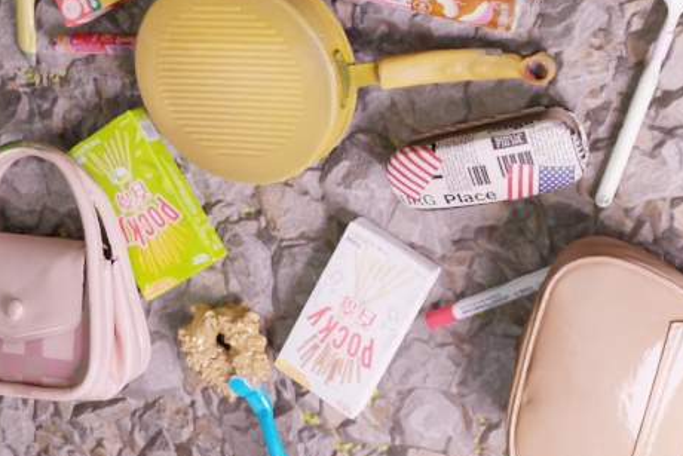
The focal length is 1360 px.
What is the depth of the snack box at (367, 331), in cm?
116.8
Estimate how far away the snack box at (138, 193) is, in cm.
123.2
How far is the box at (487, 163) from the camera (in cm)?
108.3
